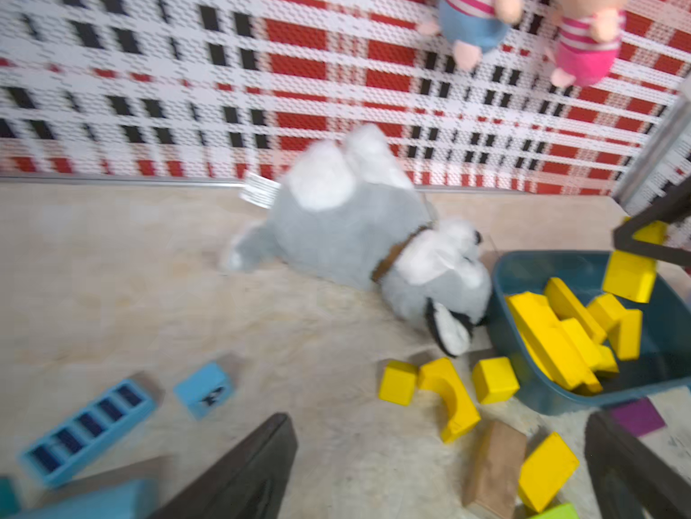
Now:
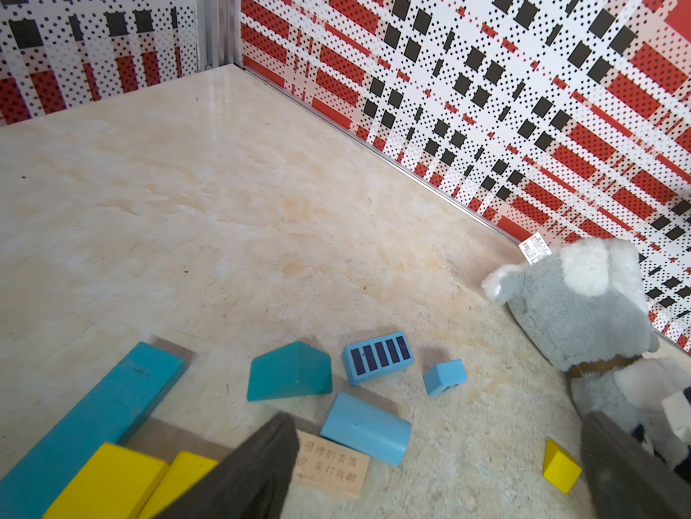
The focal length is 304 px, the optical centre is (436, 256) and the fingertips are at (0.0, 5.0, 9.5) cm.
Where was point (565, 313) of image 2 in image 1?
[321, 238]
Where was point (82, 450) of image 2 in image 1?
out of view
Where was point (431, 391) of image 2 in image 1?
[200, 413]
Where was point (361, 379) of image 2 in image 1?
[64, 474]
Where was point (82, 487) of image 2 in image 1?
out of view
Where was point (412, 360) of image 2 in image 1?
[155, 398]
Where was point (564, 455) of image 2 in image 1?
[394, 367]
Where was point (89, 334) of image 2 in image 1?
out of view
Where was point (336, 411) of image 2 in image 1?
out of view
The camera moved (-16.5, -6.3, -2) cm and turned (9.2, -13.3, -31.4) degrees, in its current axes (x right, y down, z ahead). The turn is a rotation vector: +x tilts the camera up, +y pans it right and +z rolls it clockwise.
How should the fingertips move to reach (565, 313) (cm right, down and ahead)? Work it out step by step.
Same point in image 1: (321, 238)
Lens distortion: small
Corrected for the turn = (321, 238) rotated by (-9.2, 13.3, 31.4) degrees = (406, 249)
Shift in x = 406 - 565 = -159 px
Pixels from centre = 406 - 436 = -30 px
Depth = (focal length * move right - pixels from centre * move ahead) / shift = (304 * (-16.5) - (-30) * (-2)) / (-159) = (-5016 - 60) / (-159) = -5076 / (-159) = 31.9 cm
Right of the camera: about 13.5 cm
Down from the camera: about 5.6 cm
From the fingertips = (right, down, depth) - fingertips = (13.5, 5.6, 31.9) - (0.0, 5.0, 9.5) = (13.5, 0.6, 22.4) cm
Would the fingertips close on that exact spot? no
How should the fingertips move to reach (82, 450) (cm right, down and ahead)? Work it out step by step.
Same point in image 1: out of view, so can't triangulate
Estimated depth: about 16.0 cm
Right of the camera: about -18.8 cm
Down from the camera: about 9.6 cm
From the fingertips = (right, down, depth) - fingertips = (-18.8, 9.6, 16.0) - (0.0, 5.0, 9.5) = (-18.8, 4.6, 6.5) cm
Would the fingertips close on that exact spot? no
